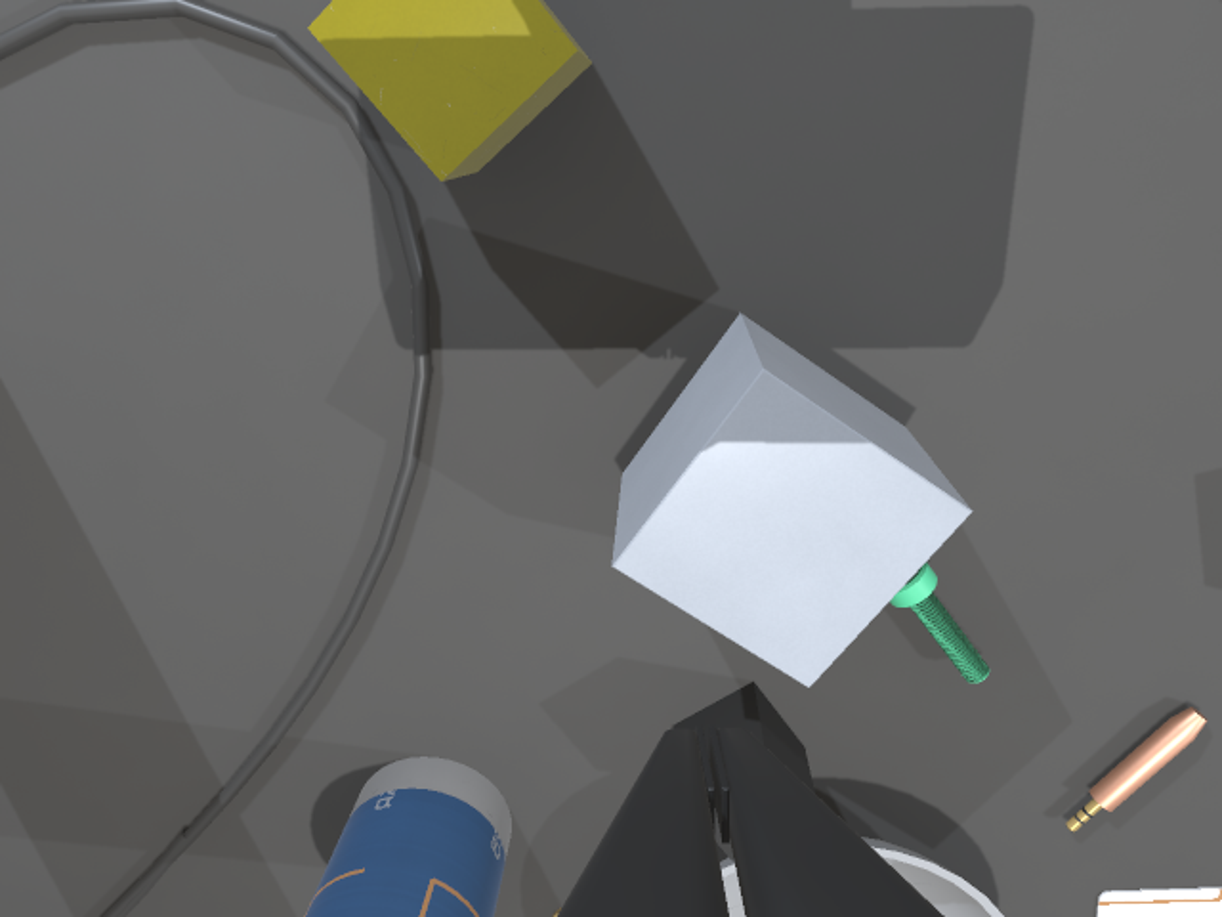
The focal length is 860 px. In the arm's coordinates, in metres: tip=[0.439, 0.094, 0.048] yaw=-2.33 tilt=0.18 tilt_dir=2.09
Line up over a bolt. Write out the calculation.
Bolt: pixel (940, 623)
Going straight down, the gripper lands at: (687, 480)
Offset right in the picture ≈ 0.075 m
Offset up in the picture ≈ -0.065 m
Picture right, in the arm's axes = (cos(yaw), sin(yaw)) = (cos(-2.33), sin(-2.33)) = (-0.688, -0.725)
Picture up, in the arm's axes = (-sin(yaw), cos(yaw)) = (0.725, -0.688)
Move = offset right * picture right + offset up * picture up = 0.075 * (-0.688, -0.725) + (-0.065) * (0.725, -0.688) = (-0.099, -0.010) m
Target = tip + move = (0.439, 0.094) + (-0.099, -0.010) = (0.340, 0.084) m
Distance to move = sqrt((-0.099)^2 + (-0.010)^2) = 0.100 m
Lined up before the move (within 0.02 m)? 0.100 >= 0.02, so no
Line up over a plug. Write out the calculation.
Plug: pixel (1140, 765)
Going straight down, the gripper lands at: (687, 480)
Offset right in the picture ≈ 0.144 m
Offset up in the picture ≈ -0.117 m
Picture right, in the arm's axes = (cos(yaw), sin(yaw)) = (cos(-2.33), sin(-2.33)) = (-0.688, -0.725)
Picture up, in the arm's axes = (-sin(yaw), cos(yaw)) = (0.725, -0.688)
Move = offset right * picture right + offset up * picture up = 0.144 * (-0.688, -0.725) + (-0.117) * (0.725, -0.688) = (-0.184, -0.024) m
Target = tip + move = (0.439, 0.094) + (-0.184, -0.024) = (0.255, 0.070) m
Distance to move = sqrt((-0.184)^2 + (-0.024)^2) = 0.186 m
Lined up before the move (within 0.02 m)? 0.186 >= 0.02, so no
